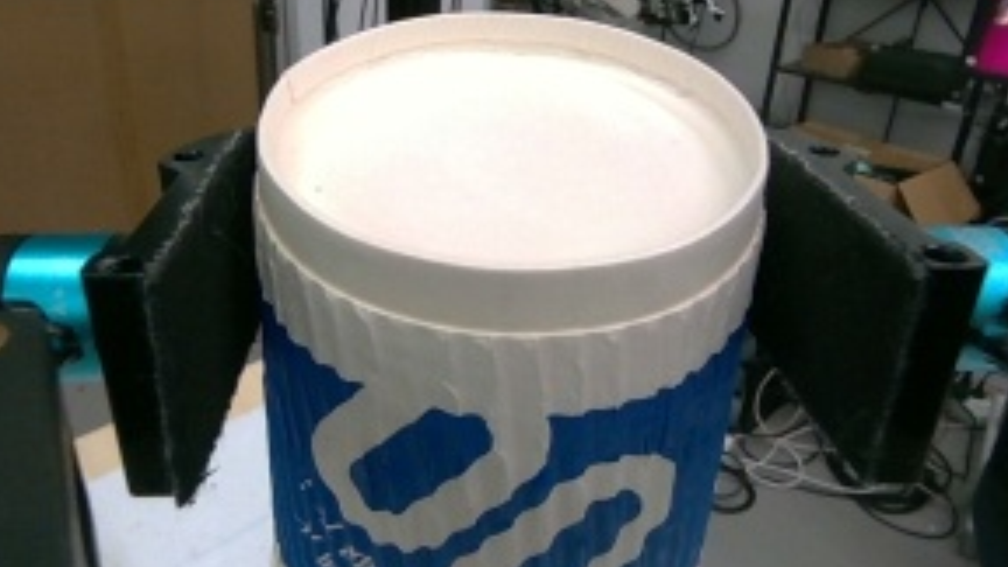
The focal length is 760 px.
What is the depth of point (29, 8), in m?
1.711
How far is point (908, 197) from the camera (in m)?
2.266
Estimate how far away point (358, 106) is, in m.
0.097
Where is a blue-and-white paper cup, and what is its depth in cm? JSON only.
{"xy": [512, 159], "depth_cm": 8.9}
